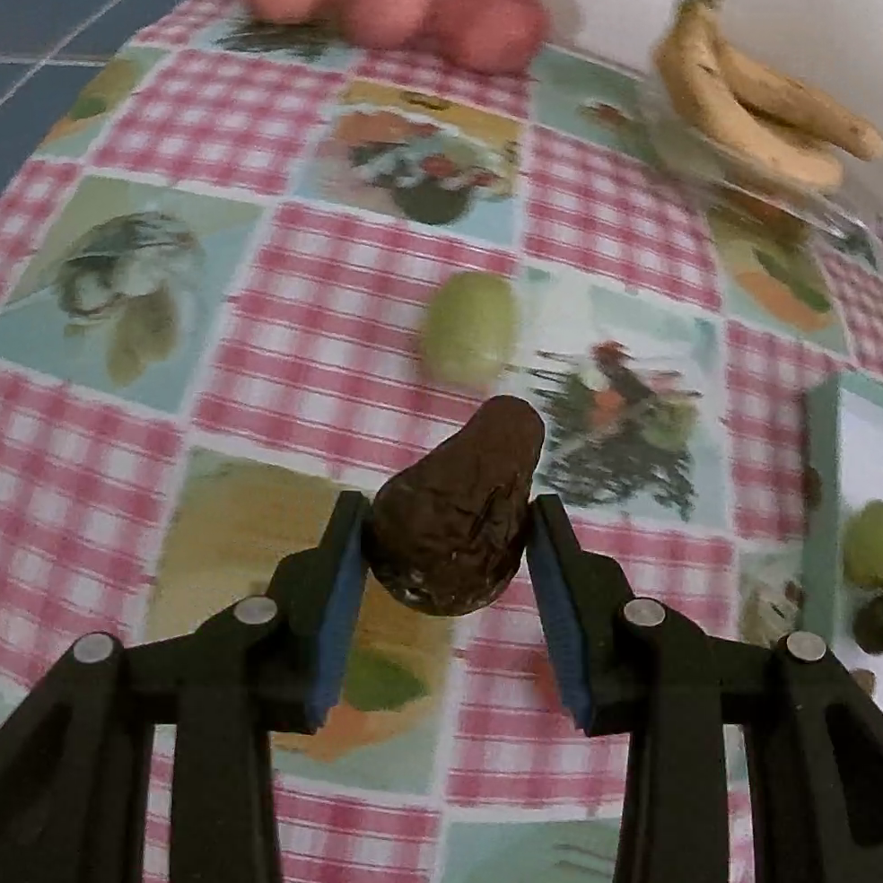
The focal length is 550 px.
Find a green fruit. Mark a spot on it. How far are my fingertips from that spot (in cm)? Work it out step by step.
Where the fingertips would meet: pixel (440, 505), depth: about 13.1 cm
Green fruit: pixel (469, 324), depth: about 21.6 cm
Ahead = object depth - fingertip depth = 21.6 - 13.1 = 8.5 cm
Right of the fingertips: about 1.1 cm
Down from the fingertips: about -4.9 cm
Distance = sqrt(ahead^2 + right^2 + down^2) = sqrt(8.5^2 + 1.1^2 + (-4.9)^2) = 9.9 cm
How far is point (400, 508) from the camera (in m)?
0.103
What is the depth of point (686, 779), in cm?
4.2
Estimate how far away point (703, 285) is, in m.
0.297
